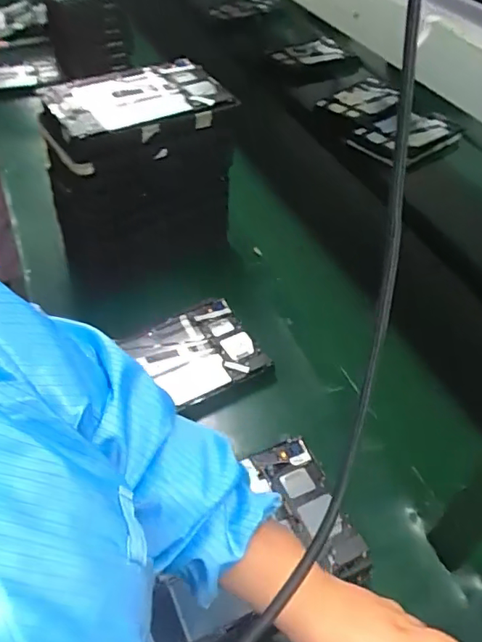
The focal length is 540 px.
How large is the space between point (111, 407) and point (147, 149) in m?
0.449

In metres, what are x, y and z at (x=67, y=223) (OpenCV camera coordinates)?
(-0.268, -0.151, 0.825)

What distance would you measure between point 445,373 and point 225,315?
465 millimetres

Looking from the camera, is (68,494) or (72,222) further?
(72,222)

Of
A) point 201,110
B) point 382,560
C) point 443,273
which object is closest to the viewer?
point 382,560

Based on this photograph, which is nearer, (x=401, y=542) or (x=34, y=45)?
(x=401, y=542)

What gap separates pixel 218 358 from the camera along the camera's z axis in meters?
0.736

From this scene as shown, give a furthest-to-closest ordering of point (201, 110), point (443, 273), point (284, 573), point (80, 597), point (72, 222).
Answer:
1. point (443, 273)
2. point (72, 222)
3. point (201, 110)
4. point (284, 573)
5. point (80, 597)

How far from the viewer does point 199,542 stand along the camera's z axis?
35.8 cm

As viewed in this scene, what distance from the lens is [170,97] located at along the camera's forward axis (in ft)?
2.382

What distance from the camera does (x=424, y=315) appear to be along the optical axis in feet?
3.150

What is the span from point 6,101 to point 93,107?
0.676 m

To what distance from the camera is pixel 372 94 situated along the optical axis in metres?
1.234

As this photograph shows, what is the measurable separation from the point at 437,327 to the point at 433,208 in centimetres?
35.9

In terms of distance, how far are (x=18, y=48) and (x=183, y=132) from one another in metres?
0.857

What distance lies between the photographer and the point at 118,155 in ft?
2.252

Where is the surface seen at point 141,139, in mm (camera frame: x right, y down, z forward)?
(-127, -233, 687)

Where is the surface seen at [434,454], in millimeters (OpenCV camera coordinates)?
(239, 165, 665)

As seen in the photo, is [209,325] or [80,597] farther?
[209,325]

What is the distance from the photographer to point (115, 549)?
0.848 ft

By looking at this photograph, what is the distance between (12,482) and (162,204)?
625mm

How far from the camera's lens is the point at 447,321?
3.122ft

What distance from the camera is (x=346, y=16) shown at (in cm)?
52.3
